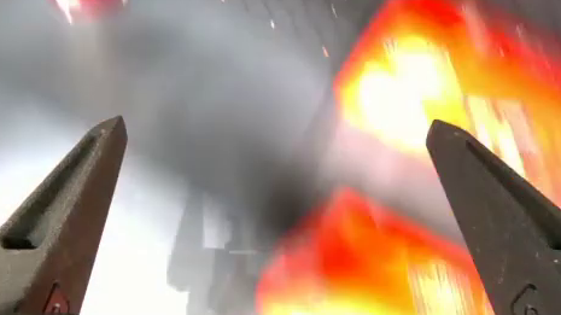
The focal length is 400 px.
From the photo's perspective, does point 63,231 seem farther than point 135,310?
No

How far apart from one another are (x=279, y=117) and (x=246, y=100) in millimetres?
30

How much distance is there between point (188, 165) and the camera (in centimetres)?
28.0

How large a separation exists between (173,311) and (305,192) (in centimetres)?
12.1

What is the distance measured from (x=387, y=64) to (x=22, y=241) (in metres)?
0.263

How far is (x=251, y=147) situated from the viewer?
300 mm

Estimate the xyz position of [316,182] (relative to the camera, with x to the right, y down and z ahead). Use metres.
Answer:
(0.026, 0.019, 0.300)

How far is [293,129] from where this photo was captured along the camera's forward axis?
31.7 centimetres

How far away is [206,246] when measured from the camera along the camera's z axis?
0.258m

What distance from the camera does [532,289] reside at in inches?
3.19

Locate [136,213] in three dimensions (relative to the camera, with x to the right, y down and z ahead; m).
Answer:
(-0.095, 0.036, 0.255)

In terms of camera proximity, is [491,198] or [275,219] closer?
[491,198]

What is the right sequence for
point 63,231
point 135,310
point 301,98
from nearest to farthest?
point 63,231 → point 135,310 → point 301,98

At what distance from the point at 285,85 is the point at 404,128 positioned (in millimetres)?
102

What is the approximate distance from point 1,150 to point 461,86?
0.315m

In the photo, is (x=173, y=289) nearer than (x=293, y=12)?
Yes

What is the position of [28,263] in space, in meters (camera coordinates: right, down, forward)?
(-0.045, 0.019, 0.067)

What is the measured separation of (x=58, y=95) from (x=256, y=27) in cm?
17.3

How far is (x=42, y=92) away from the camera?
0.905ft

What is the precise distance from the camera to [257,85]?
1.069 ft

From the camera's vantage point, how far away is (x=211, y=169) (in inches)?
11.15

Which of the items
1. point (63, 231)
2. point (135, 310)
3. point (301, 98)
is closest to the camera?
point (63, 231)

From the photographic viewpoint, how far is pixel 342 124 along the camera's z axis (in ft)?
1.078
